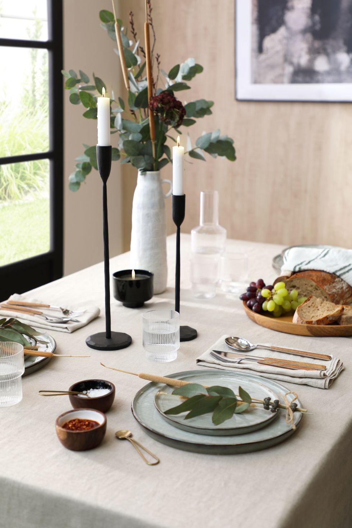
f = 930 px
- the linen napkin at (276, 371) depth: 1.72 m
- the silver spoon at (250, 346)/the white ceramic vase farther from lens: The white ceramic vase
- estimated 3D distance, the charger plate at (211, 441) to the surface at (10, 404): 0.37 m
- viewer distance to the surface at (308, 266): 2.11 m
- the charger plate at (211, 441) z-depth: 1.48 m
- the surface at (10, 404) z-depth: 1.61 m
